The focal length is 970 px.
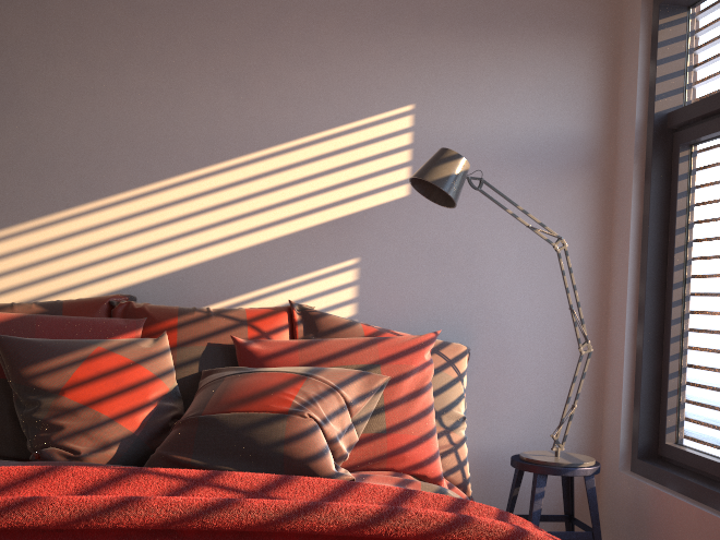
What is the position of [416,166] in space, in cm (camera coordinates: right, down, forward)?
(23, -43, 399)

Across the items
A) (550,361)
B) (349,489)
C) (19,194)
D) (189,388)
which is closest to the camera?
(349,489)

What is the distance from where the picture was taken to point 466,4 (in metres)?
4.03

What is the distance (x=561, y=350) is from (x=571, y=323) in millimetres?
122

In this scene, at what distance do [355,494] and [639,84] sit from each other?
7.85ft

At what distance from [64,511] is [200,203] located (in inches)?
85.0

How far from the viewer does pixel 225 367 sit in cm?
343

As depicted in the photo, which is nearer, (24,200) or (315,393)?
(315,393)

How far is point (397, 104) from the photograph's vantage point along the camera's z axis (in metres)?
3.98

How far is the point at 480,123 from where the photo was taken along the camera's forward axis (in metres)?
4.03

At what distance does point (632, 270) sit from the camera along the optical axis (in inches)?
153

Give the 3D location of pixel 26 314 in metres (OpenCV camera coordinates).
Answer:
(-1.14, 0.15, 3.31)

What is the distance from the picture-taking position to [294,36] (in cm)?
393

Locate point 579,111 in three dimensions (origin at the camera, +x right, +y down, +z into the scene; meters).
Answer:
(0.93, -0.67, 4.08)

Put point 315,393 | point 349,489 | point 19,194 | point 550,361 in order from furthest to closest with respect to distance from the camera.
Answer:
1. point 550,361
2. point 19,194
3. point 315,393
4. point 349,489

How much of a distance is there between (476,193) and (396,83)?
1.83ft

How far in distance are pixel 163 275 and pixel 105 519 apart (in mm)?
2067

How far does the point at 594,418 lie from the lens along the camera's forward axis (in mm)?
4061

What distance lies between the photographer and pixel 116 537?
1.92m

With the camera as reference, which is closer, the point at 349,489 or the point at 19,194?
the point at 349,489

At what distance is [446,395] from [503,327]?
0.57m

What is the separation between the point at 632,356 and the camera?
389cm
